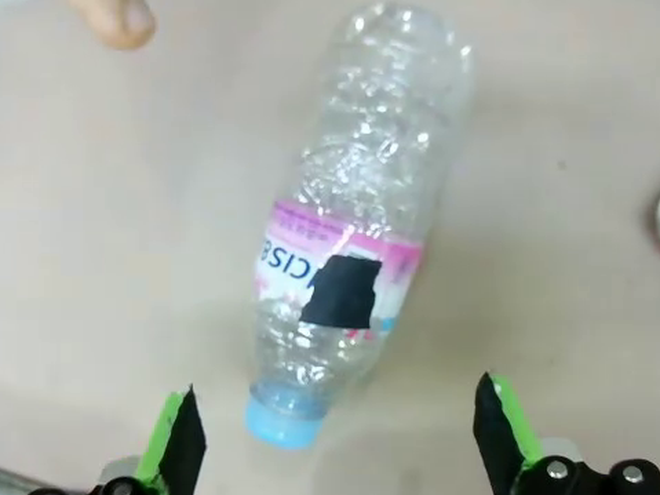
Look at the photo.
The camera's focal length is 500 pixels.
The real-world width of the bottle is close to 5.4 centimeters.
